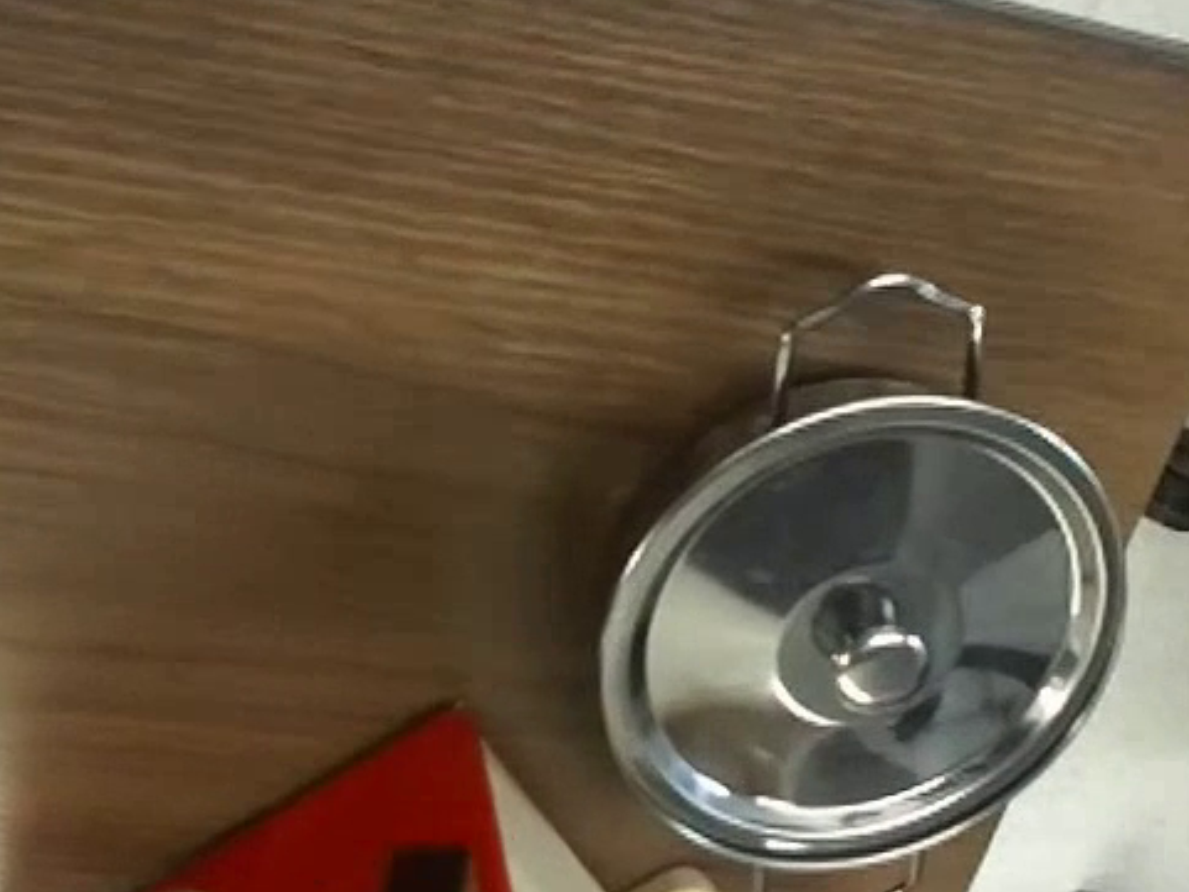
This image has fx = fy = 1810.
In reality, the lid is 11 centimeters wide.
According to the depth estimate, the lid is 35 centimeters from the camera.
